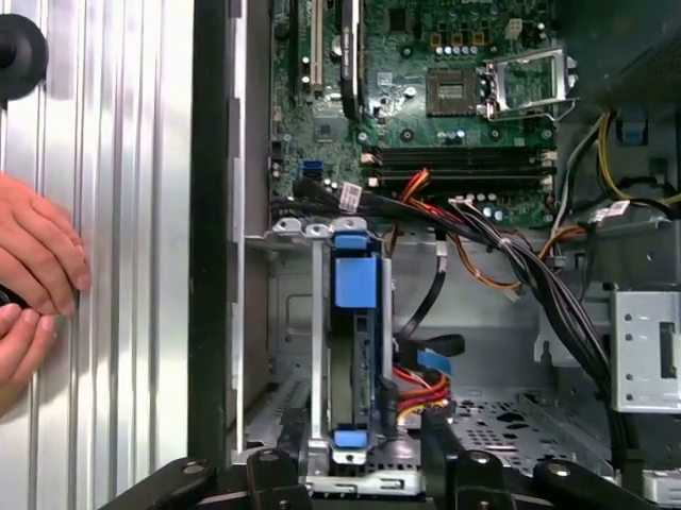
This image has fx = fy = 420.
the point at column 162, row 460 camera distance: 39.1 centimeters.
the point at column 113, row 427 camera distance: 39.8 centimeters.
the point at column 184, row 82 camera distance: 40.2 centimeters.
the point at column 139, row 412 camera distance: 39.5 centimeters.
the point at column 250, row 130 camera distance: 31.7 centimeters.
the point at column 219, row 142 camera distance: 21.6 centimeters.
